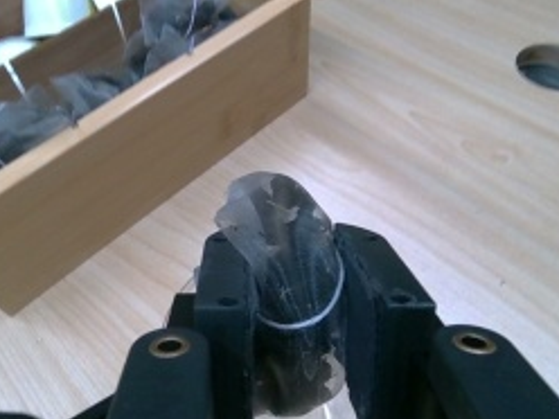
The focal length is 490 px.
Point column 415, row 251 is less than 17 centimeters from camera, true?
No
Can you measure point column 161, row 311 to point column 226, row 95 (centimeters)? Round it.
Roughly 12 centimeters
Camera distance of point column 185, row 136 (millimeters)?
Roughly 269 millimeters
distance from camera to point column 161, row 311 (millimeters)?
Roughly 247 millimeters
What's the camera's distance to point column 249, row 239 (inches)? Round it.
Roughly 4 inches
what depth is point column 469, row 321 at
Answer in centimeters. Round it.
Roughly 24 centimeters
